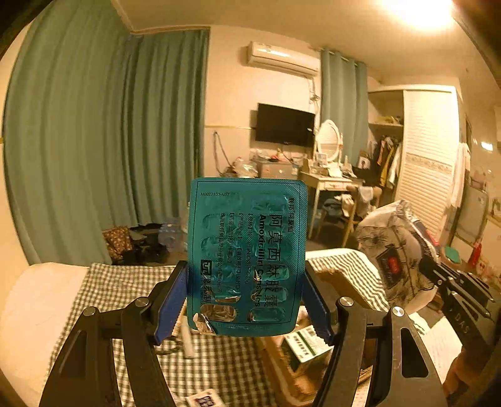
The nearer to the camera, of the teal blister pack and the green checked cover, is the teal blister pack.
Measured across, the teal blister pack comes to 65 millimeters.
Along the camera's viewing axis, the open cardboard box is 242 millimeters out.
The estimated distance from the teal blister pack at (247, 250) to the green checked cover at (131, 291) is 530 millimeters.
